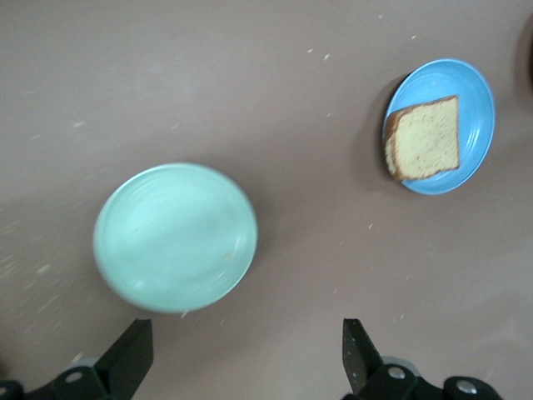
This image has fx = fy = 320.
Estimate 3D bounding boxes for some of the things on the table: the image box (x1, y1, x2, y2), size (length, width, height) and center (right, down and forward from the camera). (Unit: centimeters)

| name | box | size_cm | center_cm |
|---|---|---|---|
| mint green plate | [93, 163, 257, 312] | [20.0, 19.6, 2.0] | [-11.4, 5.3, 42.9] |
| blue plate | [386, 59, 496, 195] | [19.2, 17.0, 2.5] | [27.1, -11.2, 49.3] |

